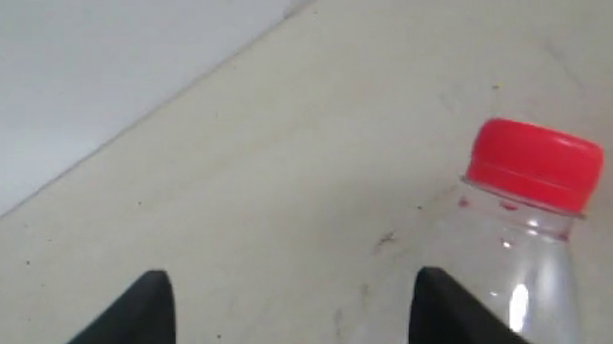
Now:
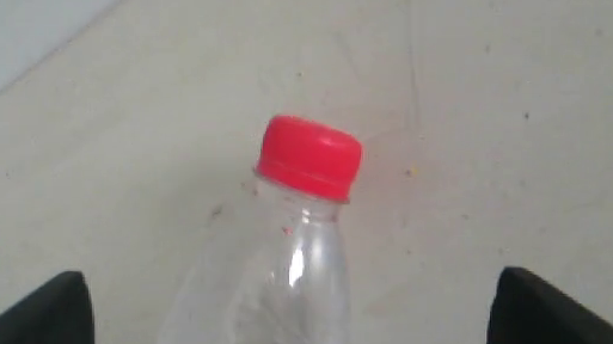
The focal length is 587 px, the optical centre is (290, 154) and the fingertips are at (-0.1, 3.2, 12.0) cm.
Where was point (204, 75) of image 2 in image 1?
[372, 96]
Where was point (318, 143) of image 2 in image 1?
[553, 144]
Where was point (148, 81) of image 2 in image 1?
[304, 105]
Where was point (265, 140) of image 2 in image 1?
[479, 144]
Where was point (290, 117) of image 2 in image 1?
[509, 120]
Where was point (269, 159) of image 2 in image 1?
[486, 163]
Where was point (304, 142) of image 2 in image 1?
[534, 143]
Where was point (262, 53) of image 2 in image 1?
[445, 68]
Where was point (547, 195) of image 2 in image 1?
out of view
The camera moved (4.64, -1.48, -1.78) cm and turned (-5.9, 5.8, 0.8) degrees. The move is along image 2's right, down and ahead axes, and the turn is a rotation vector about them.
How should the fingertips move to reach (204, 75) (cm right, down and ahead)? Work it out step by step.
Same point in image 1: (372, 96)
Lens distortion: small
Without the rotation = (372, 96) rotated by (5.9, -5.8, -0.8) degrees = (312, 34)
Parallax in x = 312 - 204 = 108 px
Pixels from centre = 312 - 290 = 22 px
Depth = (focal length · move right - pixels from centre · move ahead) / parallax = (587 · 4.64 - 22 · (-1.78)) / 108 = (2723.68 - (-39.16)) / 108 = 2762.84 / 108 = 25.6 cm
Right of the camera = (x - centre x) · depth / focal length = (204 - 290) · 25.6 / 587 = -3.8 cm
Down from the camera = (y - centre y) · depth / focal length = (75 - 154) · 25.6 / 587 = -3.4 cm
Offset = (right, down, depth) - fingertips = (-3.8, -3.4, 25.6) - (-0.1, 3.2, 12.0) = (-3.7, -6.6, 13.6) cm
Between the fingers? no
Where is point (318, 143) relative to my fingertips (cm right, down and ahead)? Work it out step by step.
Same point in image 1: (553, 144)
Lens distortion: small
Without the rotation = (553, 144) rotated by (5.9, -5.8, -0.8) degrees = (486, 82)
Parallax in x = 486 - 318 = 168 px
Pixels from centre = 486 - 290 = 196 px
Depth = (focal length · move right - pixels from centre · move ahead) / parallax = (587 · 4.64 - 196 · (-1.78)) / 168 = (2723.68 - (-348.88)) / 168 = 3072.56 / 168 = 18.3 cm
Right of the camera = (x - centre x) · depth / focal length = (318 - 290) · 18.3 / 587 = 0.9 cm
Down from the camera = (y - centre y) · depth / focal length = (143 - 154) · 18.3 / 587 = -0.3 cm
Offset = (right, down, depth) - fingertips = (0.9, -0.3, 18.3) - (-0.1, 3.2, 12.0) = (1.0, -3.5, 6.3) cm
Between the fingers? no
